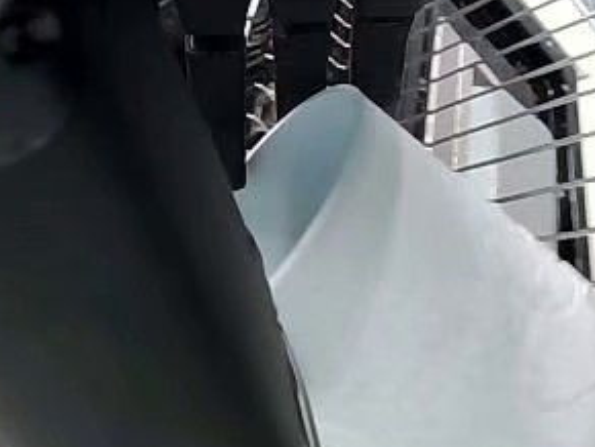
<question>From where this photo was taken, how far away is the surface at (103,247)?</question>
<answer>about 54 millimeters</answer>
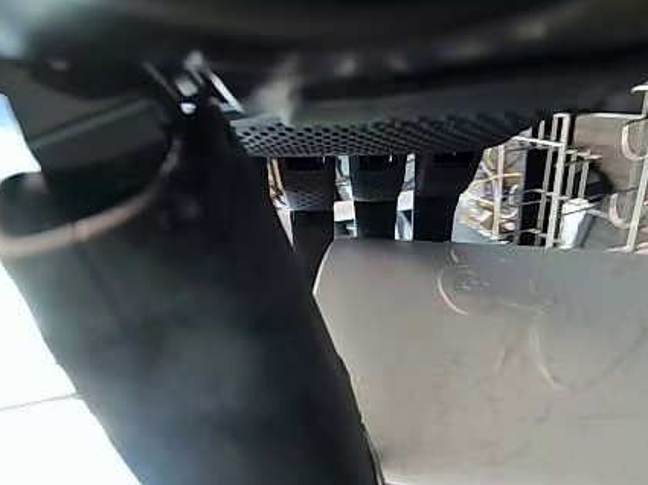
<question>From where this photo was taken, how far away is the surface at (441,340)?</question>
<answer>about 96 millimeters</answer>
